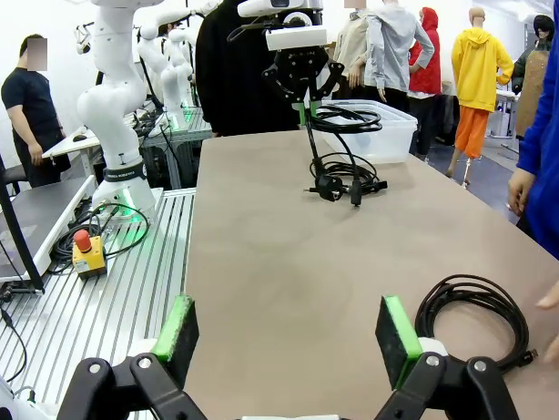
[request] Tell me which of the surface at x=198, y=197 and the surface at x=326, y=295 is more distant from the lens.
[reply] The surface at x=198, y=197, I'd say.
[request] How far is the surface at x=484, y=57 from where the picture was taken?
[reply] Looks like 218.6 centimetres.
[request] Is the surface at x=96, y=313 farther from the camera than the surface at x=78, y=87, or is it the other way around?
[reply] The surface at x=78, y=87 is farther.
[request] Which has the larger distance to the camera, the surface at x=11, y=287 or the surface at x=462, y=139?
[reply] The surface at x=462, y=139 is further away.
